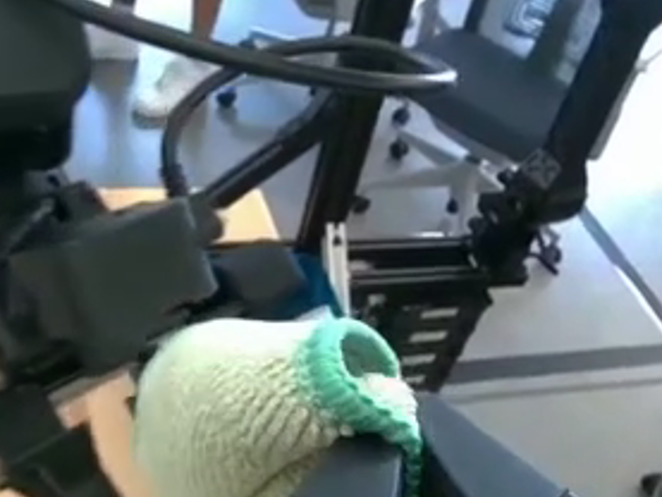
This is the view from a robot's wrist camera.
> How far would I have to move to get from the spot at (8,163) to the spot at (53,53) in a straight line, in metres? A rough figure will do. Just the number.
0.05
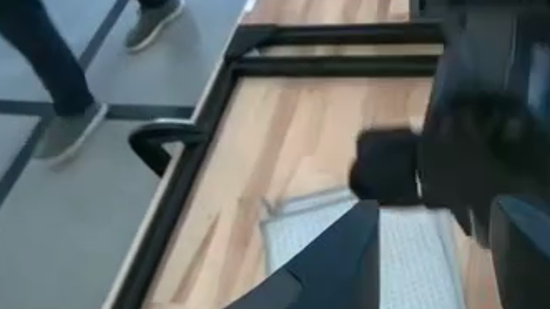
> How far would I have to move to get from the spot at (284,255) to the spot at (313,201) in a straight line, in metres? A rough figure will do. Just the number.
0.06
